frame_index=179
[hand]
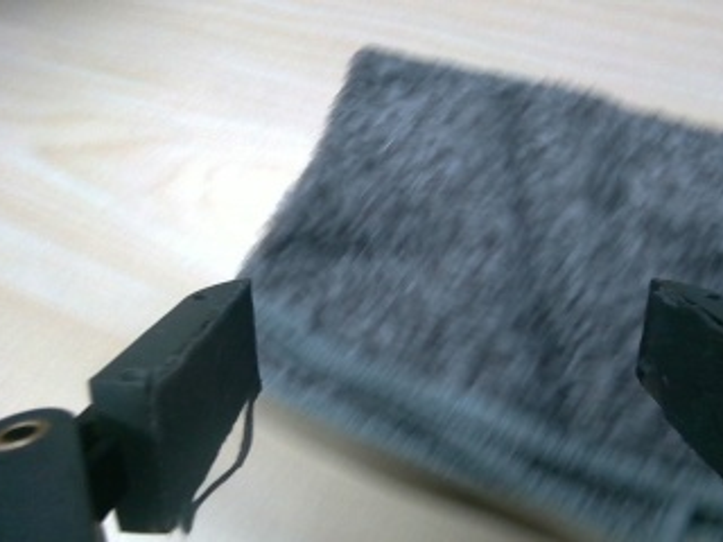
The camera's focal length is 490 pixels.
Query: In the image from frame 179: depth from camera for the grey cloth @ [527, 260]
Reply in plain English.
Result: 0.139 metres or so.
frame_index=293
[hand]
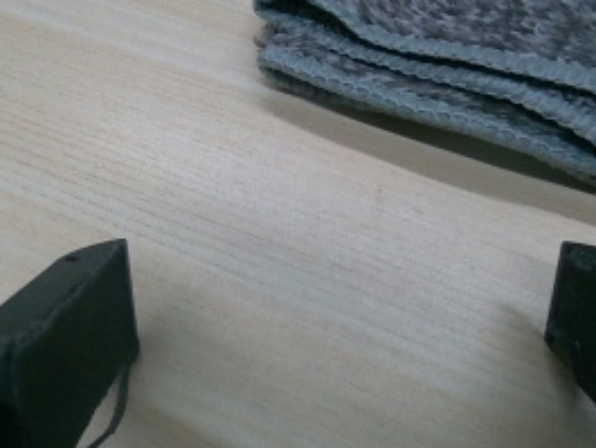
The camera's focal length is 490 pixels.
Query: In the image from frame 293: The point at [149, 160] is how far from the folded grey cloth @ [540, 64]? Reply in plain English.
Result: I'd say 0.094 metres.
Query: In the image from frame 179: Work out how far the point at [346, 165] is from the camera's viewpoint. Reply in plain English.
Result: 0.171 metres or so.
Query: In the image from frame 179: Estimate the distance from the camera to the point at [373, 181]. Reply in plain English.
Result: 0.165 metres, roughly.
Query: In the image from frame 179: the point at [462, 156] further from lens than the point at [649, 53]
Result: nope
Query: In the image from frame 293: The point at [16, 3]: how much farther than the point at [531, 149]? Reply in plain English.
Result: Something like 0.041 metres.
